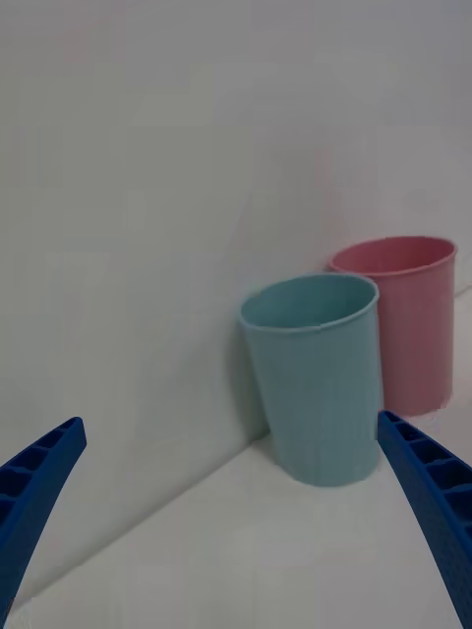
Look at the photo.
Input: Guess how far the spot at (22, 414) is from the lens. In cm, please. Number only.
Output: 39.6
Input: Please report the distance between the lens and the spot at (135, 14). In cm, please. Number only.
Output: 37.4
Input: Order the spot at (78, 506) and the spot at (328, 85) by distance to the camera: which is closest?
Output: spot at (78, 506)
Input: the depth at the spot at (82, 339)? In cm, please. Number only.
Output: 41.4
